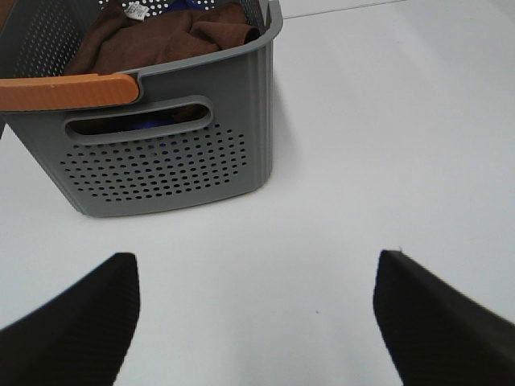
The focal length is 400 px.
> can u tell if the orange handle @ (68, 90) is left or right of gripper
Left, judging by the image.
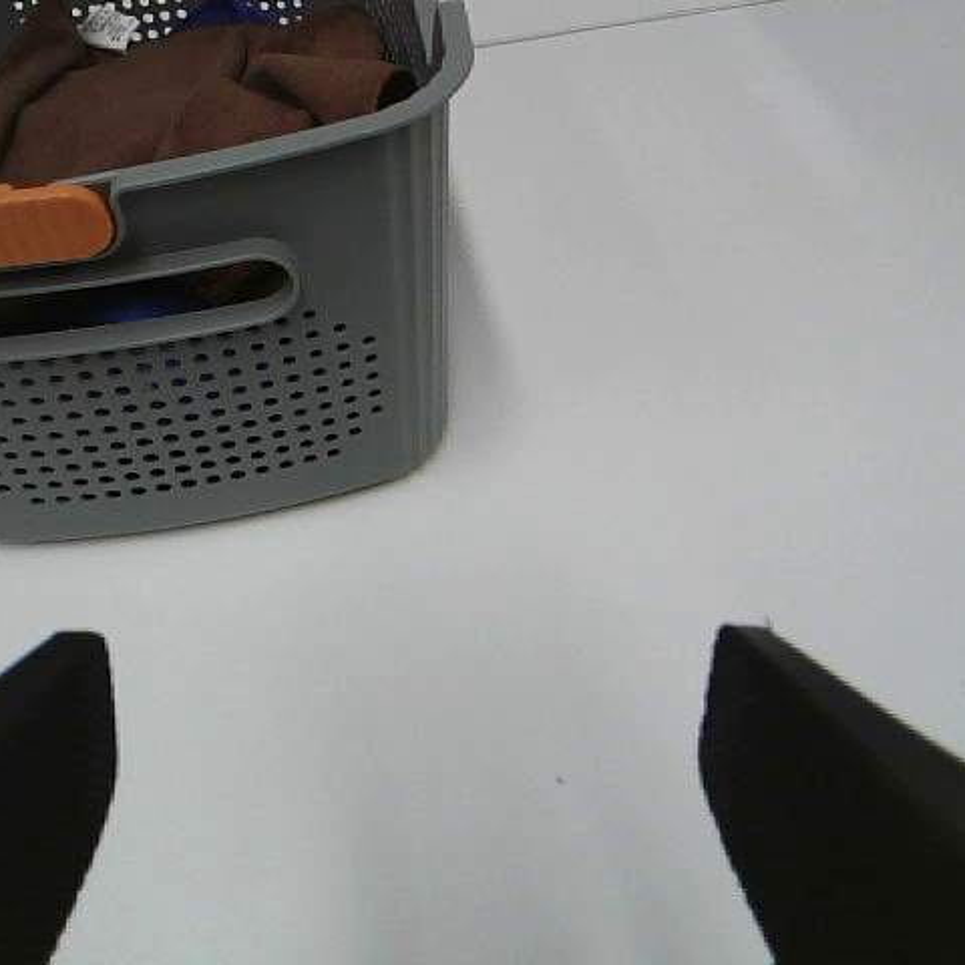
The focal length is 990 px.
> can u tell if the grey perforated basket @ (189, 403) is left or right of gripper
Left, judging by the image.
